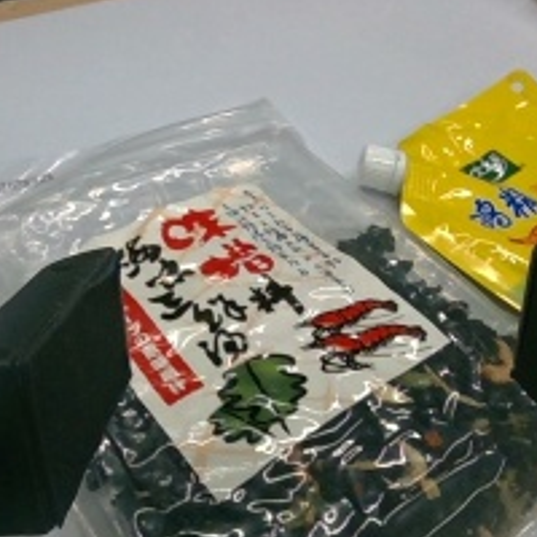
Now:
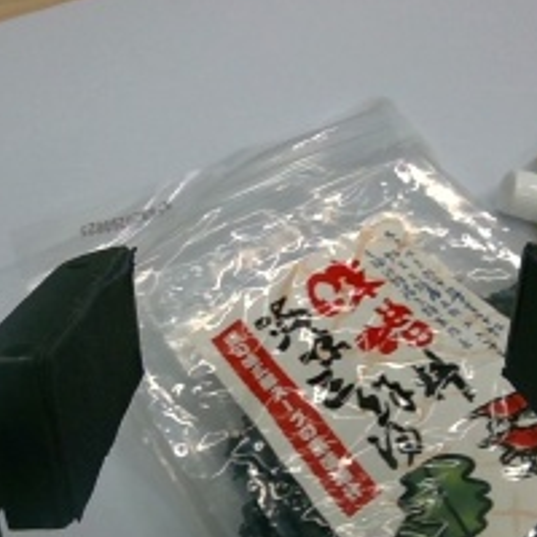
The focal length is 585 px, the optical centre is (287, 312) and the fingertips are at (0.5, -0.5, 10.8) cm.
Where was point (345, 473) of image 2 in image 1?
[171, 371]
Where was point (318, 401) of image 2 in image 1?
[156, 315]
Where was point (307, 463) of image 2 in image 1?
[138, 364]
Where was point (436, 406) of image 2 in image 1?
[266, 317]
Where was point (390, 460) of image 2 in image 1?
[216, 359]
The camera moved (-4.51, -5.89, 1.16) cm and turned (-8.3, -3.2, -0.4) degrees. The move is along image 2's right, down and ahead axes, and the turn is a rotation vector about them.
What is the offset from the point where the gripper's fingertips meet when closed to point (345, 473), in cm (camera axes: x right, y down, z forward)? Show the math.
Match in image 1: (171, 371)
Lens distortion: small
Without the rotation = (171, 371) rotated by (8.3, 3.2, 0.4) degrees = (205, 285)
Disparity in y = 285 - 473 = -188 px
Pixels from centre = 285 - 312 = -27 px
Depth = (focal length * move down - pixels from centre * move ahead) / disparity = (585 * (-5.89) - (-27) * 1.16) / (-188) = (-3445.65 - (-31.32)) / (-188) = -3414.33 / (-188) = 18.2 cm
Right of the camera = (x - centre x) * depth / focal length = (345 - 287) * 18.2 / 585 = 1.8 cm
Down from the camera = (y - centre y) * depth / focal length = (473 - 312) * 18.2 / 585 = 5.0 cm
From the fingertips = (right, down, depth) - fingertips = (1.8, 5.0, 18.2) - (0.5, -0.5, 10.8) = (1.3, 5.5, 7.4) cm
If I closed now, would that point be between the fingertips? no
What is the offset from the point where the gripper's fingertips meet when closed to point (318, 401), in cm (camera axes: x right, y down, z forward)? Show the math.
Match in image 1: (156, 315)
Lens distortion: small
Without the rotation = (156, 315) rotated by (8.3, 3.2, 0.4) degrees = (189, 229)
Disparity in y = 229 - 401 = -172 px
Pixels from centre = 229 - 312 = -83 px
Depth = (focal length * move down - pixels from centre * move ahead) / disparity = (585 * (-5.89) - (-83) * 1.16) / (-172) = (-3445.65 - (-96.28)) / (-172) = -3349.37 / (-172) = 19.5 cm
Right of the camera = (x - centre x) * depth / focal length = (318 - 287) * 19.5 / 585 = 1.0 cm
Down from the camera = (y - centre y) * depth / focal length = (401 - 312) * 19.5 / 585 = 3.0 cm
From the fingertips = (right, down, depth) - fingertips = (1.0, 3.0, 19.5) - (0.5, -0.5, 10.8) = (0.5, 3.5, 8.7) cm
If I closed now, would that point be between the fingertips? no
